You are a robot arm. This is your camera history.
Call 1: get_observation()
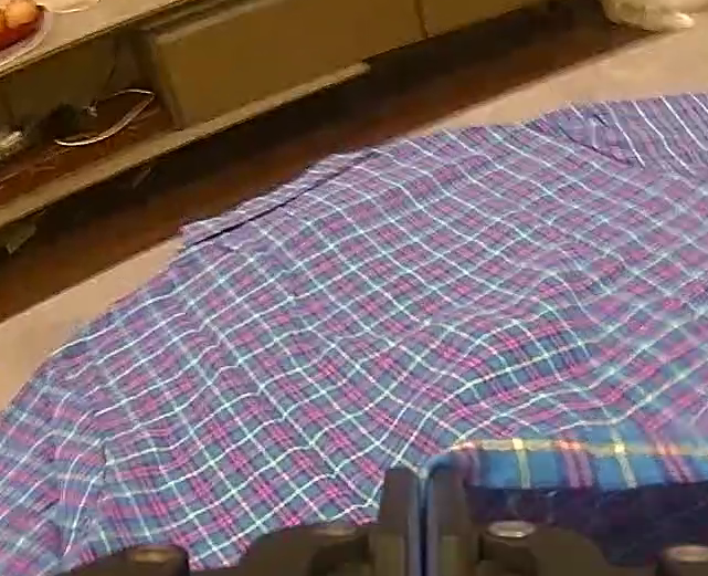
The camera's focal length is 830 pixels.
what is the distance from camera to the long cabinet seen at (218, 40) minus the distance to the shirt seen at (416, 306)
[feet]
3.6
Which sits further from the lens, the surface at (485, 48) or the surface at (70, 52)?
surface at (485, 48)
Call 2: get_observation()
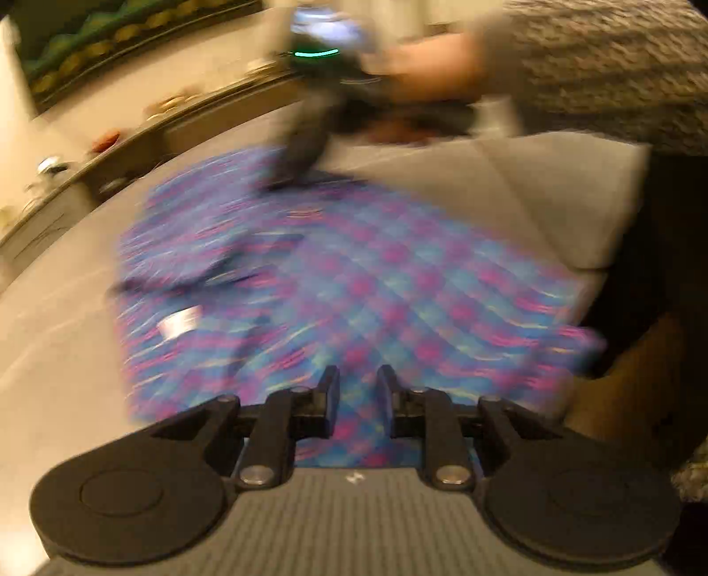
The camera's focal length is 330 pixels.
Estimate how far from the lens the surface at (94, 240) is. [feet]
1.3
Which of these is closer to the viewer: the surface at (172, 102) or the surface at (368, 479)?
surface at (368, 479)
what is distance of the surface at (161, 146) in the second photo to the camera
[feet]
4.3
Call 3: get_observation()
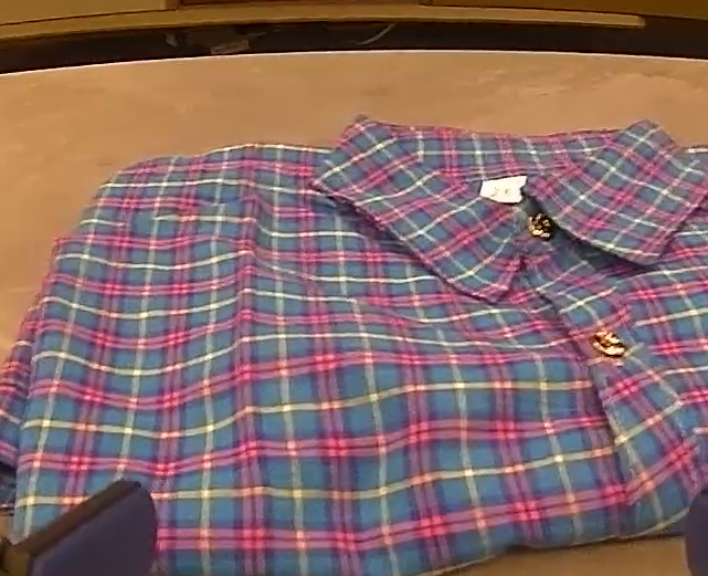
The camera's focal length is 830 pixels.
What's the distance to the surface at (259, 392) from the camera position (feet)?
0.9
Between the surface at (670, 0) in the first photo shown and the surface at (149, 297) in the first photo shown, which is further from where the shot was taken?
surface at (670, 0) in the first photo shown
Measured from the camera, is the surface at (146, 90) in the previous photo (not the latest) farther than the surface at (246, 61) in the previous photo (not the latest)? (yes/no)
No.
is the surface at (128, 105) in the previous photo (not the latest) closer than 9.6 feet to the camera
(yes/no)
Yes.
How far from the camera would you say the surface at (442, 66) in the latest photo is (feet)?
1.8
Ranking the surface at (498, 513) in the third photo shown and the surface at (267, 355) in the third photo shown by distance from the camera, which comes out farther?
surface at (267, 355) in the third photo shown
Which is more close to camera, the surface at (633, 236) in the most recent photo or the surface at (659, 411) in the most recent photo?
surface at (659, 411) in the most recent photo
